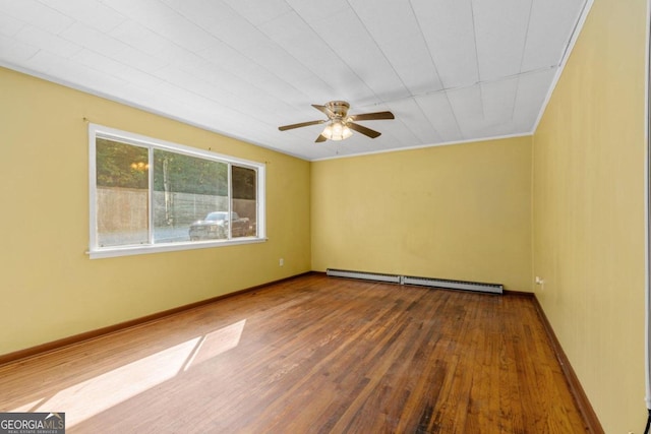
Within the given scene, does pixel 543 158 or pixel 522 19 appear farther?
pixel 543 158

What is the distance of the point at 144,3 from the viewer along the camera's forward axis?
165 cm

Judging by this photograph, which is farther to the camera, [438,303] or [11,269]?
[438,303]

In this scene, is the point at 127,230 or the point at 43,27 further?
the point at 127,230

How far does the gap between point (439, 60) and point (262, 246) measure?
3.83 metres

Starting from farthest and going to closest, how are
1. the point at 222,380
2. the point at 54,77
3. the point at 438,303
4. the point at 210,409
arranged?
the point at 438,303 → the point at 54,77 → the point at 222,380 → the point at 210,409

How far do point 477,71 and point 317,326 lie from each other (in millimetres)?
2980

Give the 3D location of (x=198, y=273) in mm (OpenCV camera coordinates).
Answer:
(-1769, 796, 3896)

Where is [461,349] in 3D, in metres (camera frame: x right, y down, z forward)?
(1.26, 1.23, 2.59)

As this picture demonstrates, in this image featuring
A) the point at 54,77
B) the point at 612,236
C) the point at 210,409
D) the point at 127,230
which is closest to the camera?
the point at 612,236

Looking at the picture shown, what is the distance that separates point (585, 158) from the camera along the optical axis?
1.76m

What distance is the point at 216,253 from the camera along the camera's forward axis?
4.16 m

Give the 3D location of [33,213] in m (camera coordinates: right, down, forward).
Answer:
(-2.61, -0.03, 2.49)

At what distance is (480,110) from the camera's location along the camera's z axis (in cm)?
335

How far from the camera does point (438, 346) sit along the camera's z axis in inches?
105

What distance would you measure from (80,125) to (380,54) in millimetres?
2962

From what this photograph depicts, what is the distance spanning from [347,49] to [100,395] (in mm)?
3049

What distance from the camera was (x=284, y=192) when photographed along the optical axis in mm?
5465

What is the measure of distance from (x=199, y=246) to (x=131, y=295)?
3.26ft

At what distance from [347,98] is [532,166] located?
3.15 metres

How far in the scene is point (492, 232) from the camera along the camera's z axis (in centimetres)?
450

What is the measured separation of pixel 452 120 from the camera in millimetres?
3701

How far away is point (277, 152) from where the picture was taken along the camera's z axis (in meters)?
5.27
